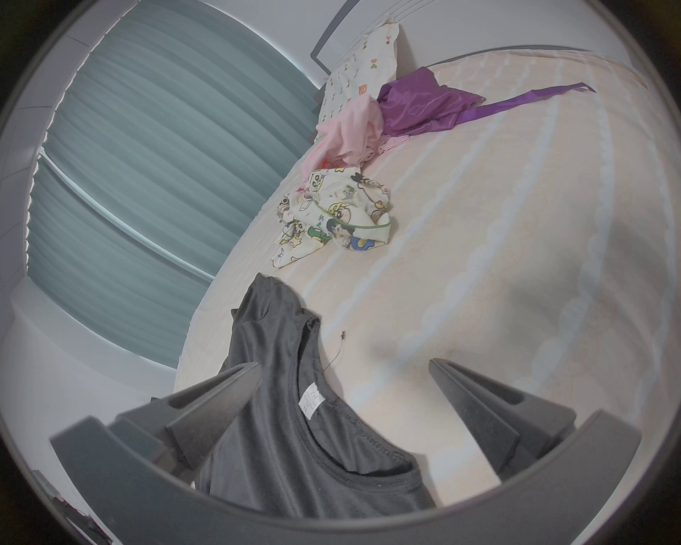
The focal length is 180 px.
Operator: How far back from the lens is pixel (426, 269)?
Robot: 15.1cm
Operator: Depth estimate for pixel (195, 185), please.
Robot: 107.0cm
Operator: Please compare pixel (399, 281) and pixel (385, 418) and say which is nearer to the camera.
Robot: Pixel (385, 418)
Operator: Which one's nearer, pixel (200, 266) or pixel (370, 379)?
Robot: Pixel (370, 379)
